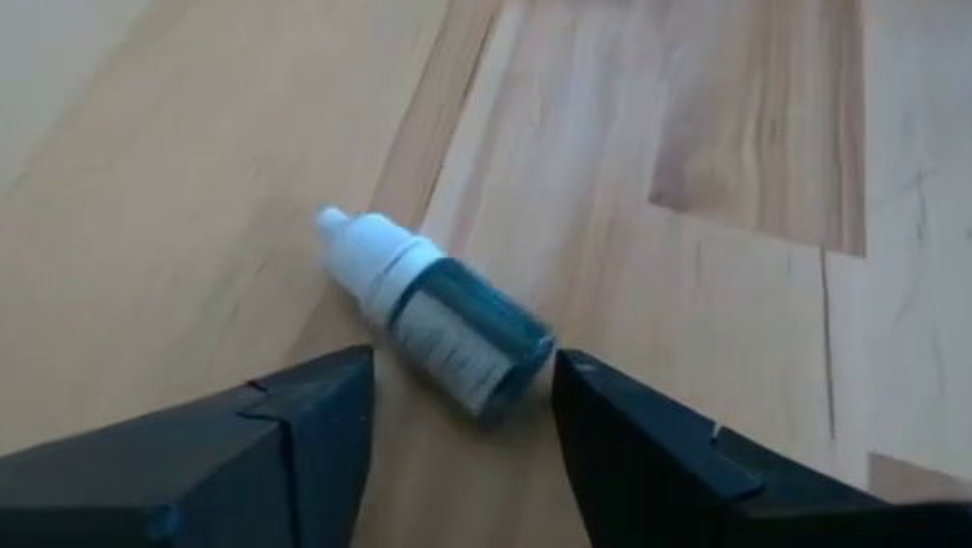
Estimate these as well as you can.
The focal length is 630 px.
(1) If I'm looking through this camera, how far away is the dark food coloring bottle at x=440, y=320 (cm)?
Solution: Around 10.0 centimeters.
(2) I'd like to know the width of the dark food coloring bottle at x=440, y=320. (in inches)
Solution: 0.7 inches, roughly.
